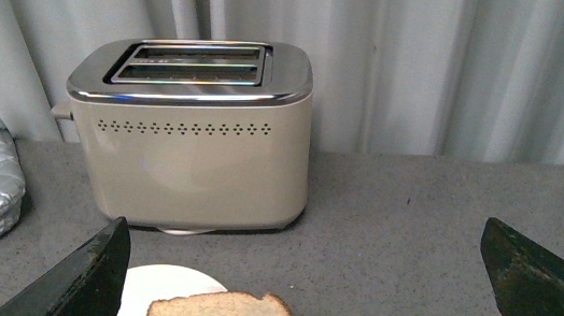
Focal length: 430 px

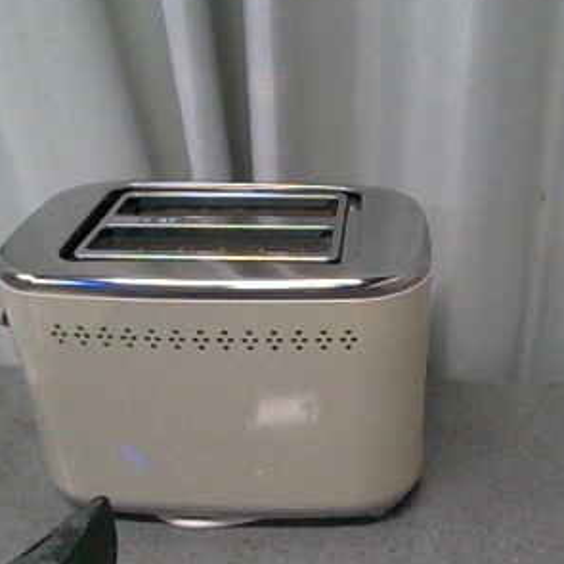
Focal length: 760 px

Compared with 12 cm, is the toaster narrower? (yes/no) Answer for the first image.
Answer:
no
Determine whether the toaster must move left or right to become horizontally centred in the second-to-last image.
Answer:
right
